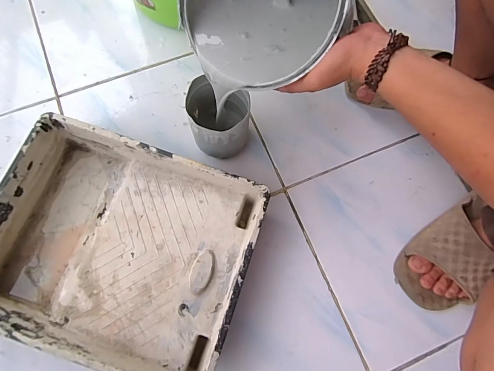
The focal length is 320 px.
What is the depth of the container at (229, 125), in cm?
48.8
